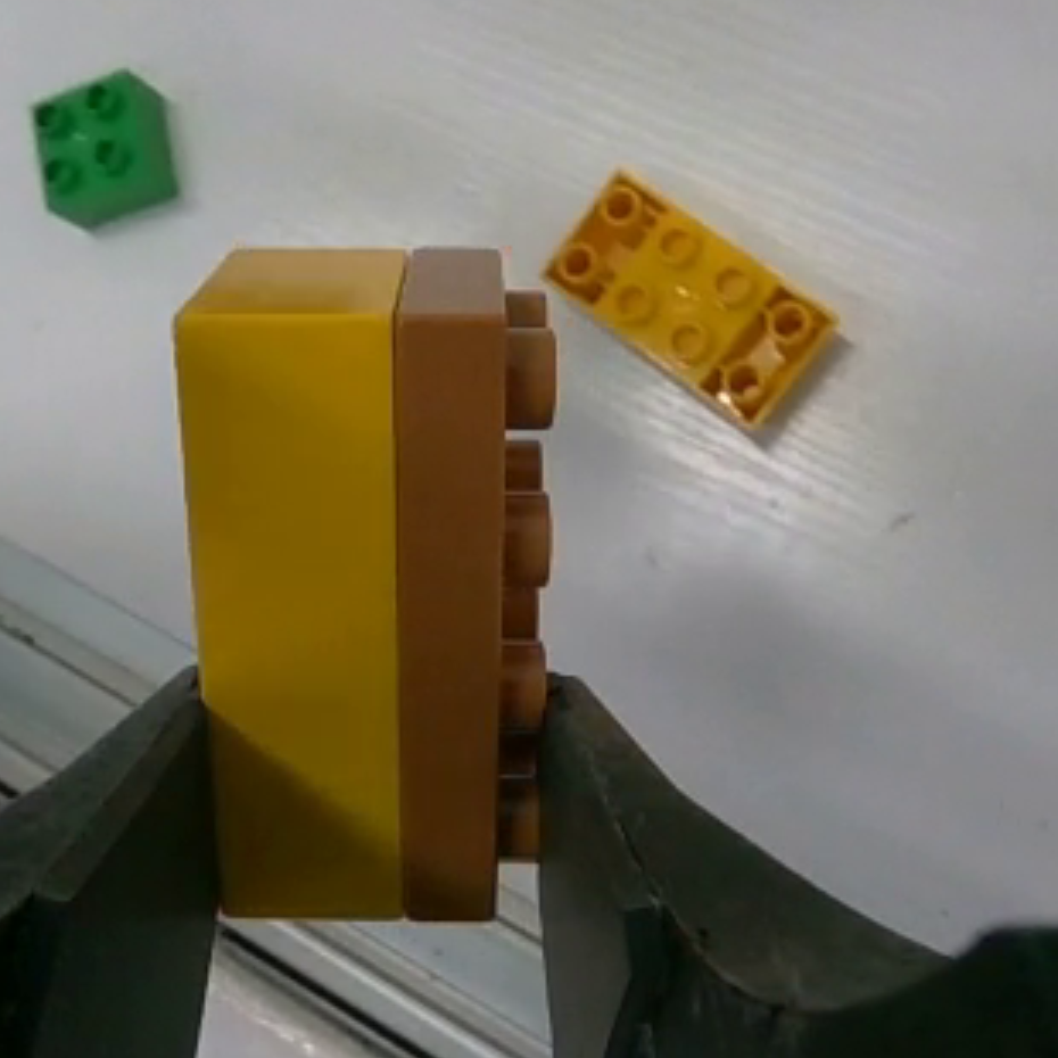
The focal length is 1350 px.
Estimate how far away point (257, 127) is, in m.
0.365
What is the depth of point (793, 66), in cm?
31.9
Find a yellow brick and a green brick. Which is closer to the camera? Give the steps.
Yellow brick: pixel (284, 342), depth ≈ 11.5 cm
Green brick: pixel (104, 134), depth ≈ 36.0 cm
Depths: 11.5 < 36.0
Closer to the camera: yellow brick
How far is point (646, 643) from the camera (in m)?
0.322
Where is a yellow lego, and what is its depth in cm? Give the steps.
Pixel: (643, 264)
Opposite edges: (583, 222), (796, 376)
Apparent size = √((796 − 583)² + (376 − 222)²) = 263 px
Actual size ≈ 6.2 cm
Distance from the camera = focal length × actual size ÷ apparent size = 1350 × 6.2 ÷ 263 = 31.8 cm
